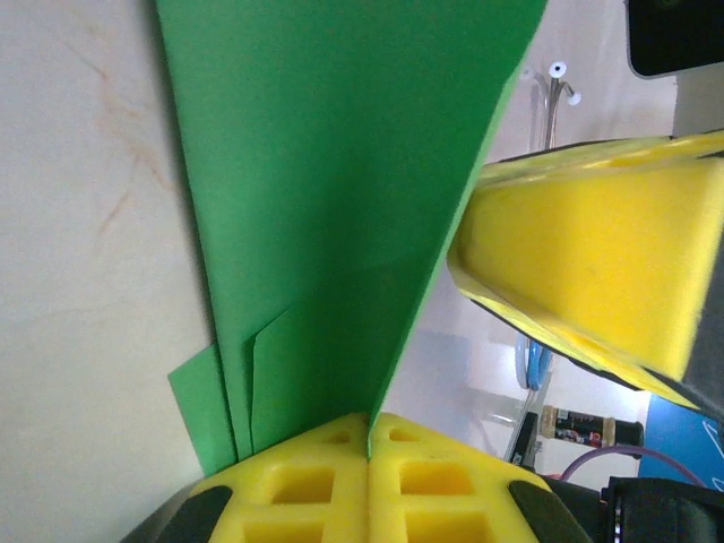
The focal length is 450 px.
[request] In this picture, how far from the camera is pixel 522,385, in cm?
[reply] approx. 38.1 centimetres
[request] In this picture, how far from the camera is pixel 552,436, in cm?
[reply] approx. 53.7 centimetres
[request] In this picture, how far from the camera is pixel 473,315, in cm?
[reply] approx. 20.8 centimetres
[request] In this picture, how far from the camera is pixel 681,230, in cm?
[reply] approx. 6.5 centimetres
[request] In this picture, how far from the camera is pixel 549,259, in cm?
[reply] approx. 7.0 centimetres
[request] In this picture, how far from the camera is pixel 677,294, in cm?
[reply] approx. 6.6 centimetres
